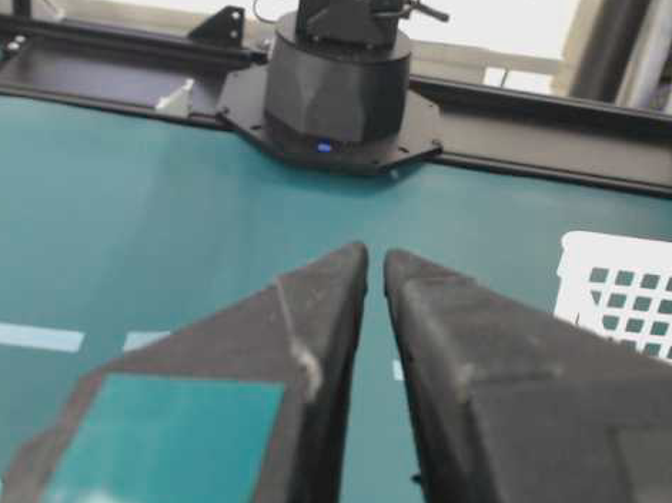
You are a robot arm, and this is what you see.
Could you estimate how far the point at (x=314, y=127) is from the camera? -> Around 31.1 inches.
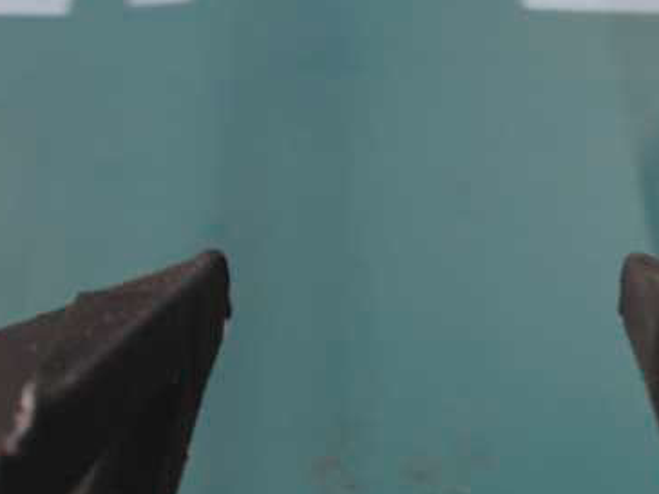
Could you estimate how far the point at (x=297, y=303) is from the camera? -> Around 16.4 inches.
